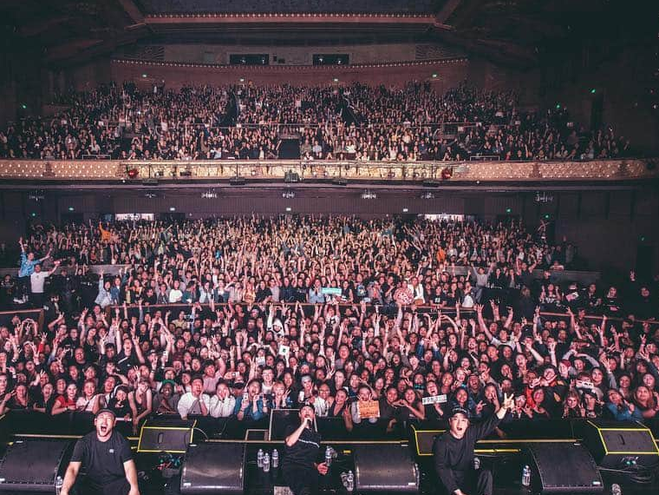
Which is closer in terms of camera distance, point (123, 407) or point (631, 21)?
point (123, 407)

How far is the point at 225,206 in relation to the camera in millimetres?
19717

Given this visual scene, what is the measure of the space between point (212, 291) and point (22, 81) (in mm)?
13909

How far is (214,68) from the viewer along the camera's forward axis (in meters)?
21.6

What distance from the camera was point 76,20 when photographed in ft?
51.6

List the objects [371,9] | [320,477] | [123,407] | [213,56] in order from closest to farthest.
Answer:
[320,477] < [123,407] < [371,9] < [213,56]

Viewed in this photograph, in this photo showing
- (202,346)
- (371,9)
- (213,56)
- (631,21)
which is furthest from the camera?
(213,56)

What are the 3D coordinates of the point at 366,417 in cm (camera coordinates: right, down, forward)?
(47, 228, 544)

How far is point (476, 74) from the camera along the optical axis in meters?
21.5

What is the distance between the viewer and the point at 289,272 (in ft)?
36.9

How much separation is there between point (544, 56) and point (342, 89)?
865 centimetres

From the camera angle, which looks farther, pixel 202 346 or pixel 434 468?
pixel 202 346

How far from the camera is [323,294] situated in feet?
33.3

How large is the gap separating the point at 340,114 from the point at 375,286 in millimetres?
11259

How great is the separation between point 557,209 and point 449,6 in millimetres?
9025

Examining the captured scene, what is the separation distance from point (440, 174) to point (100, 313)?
12225 mm

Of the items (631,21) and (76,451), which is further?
(631,21)

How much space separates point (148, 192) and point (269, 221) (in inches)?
204

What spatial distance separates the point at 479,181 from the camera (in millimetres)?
15690

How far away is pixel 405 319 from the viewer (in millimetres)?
9412

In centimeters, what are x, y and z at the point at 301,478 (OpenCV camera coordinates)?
(-32, 252, 432)

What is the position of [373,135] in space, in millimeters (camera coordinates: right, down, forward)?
(1646, -4417, 16923)

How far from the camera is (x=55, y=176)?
13.7 m
